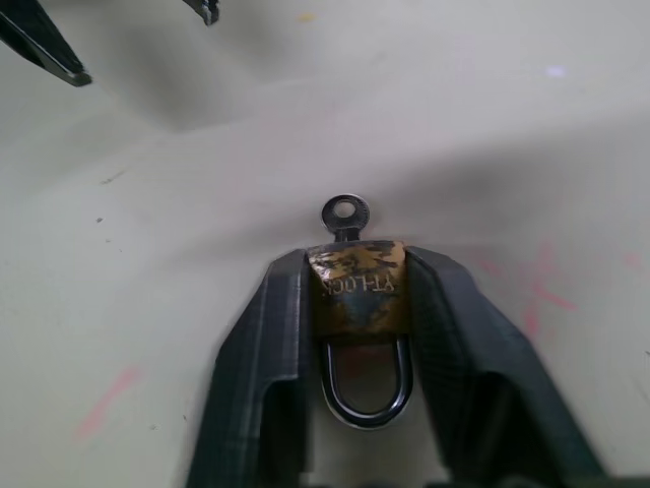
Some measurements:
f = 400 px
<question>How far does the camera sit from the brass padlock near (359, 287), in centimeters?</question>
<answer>8.8 cm.</answer>
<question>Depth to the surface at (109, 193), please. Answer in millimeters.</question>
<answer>116 mm.</answer>
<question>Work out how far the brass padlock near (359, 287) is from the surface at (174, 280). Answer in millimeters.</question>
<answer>49 mm.</answer>
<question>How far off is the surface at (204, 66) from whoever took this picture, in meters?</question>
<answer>0.131 m.</answer>
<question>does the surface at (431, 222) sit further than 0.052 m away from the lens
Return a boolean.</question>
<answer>True</answer>
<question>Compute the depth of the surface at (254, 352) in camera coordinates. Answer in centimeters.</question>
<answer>6.5 cm.</answer>
